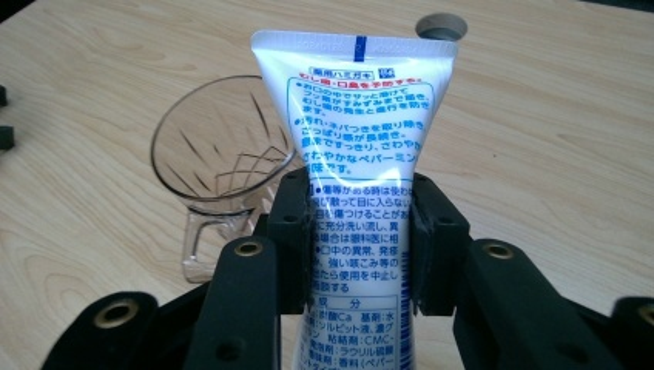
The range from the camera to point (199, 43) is 374mm.
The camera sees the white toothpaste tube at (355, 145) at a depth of 89mm.
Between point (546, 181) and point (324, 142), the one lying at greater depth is point (546, 181).
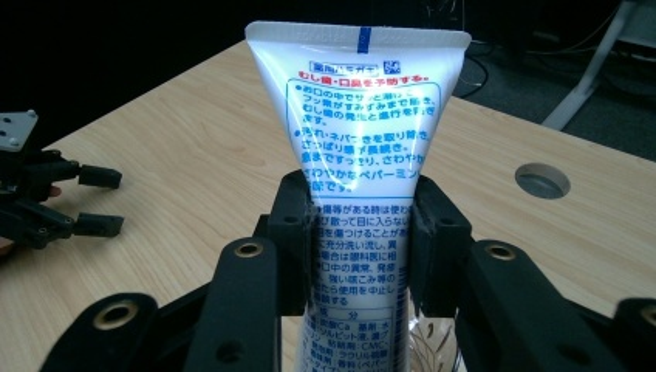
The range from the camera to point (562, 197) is 320mm.
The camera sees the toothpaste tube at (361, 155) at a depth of 86mm.
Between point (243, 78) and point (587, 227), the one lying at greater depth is point (243, 78).
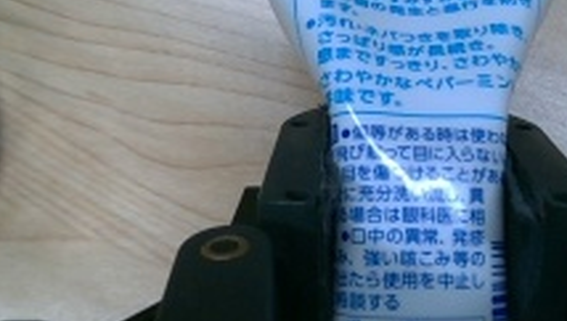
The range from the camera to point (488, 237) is 83mm.
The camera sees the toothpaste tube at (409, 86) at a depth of 85mm.
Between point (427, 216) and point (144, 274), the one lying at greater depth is point (144, 274).
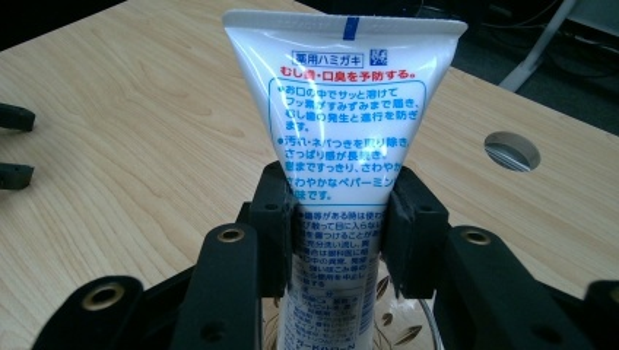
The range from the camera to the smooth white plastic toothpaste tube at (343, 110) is 82mm.
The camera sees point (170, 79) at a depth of 365mm.
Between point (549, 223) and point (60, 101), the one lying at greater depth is point (60, 101).
